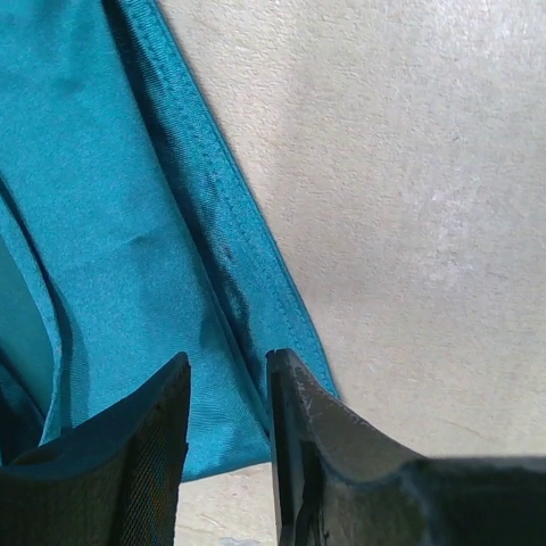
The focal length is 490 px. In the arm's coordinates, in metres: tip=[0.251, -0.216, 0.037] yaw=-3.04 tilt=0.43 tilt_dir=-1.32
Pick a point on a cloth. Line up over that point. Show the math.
Cloth: pixel (25, 247)
Where the gripper would land: (244, 319)
Error right in the image ≈ -0.069 m
Error up in the image ≈ 0.028 m
Image right, in the arm's axes = (cos(yaw), sin(yaw)) = (cos(-3.04), sin(-3.04)) = (-0.995, -0.101)
Image up, in the arm's axes = (-sin(yaw), cos(yaw)) = (0.101, -0.995)
Move = error right · image right + error up · image up = -0.069 · (-0.995, -0.101) + 0.028 · (0.101, -0.995) = (0.071, -0.021) m
Target = tip + move = (0.251, -0.216) + (0.071, -0.021) = (0.322, -0.237) m
Distance to move = √(0.071² + (-0.021)²) = 0.074 m
Lined up already (within 0.02 m)? 0.074 ≥ 0.02, so no
